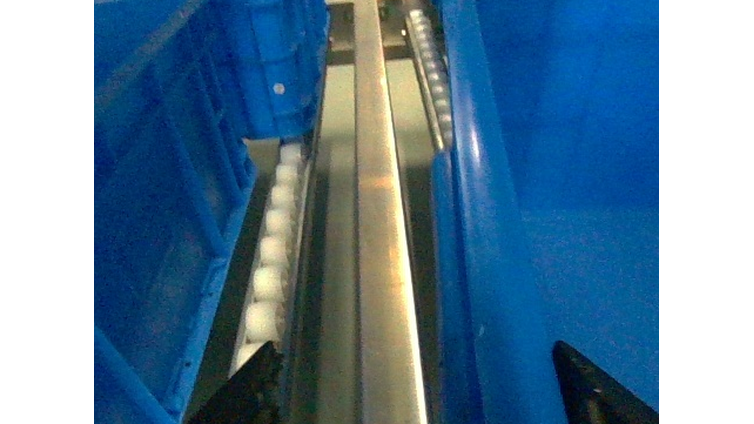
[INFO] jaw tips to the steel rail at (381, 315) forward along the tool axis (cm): 16.8
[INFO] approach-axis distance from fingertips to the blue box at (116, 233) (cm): 12.9
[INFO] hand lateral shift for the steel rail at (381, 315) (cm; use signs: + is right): -0.3
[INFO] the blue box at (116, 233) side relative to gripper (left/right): left
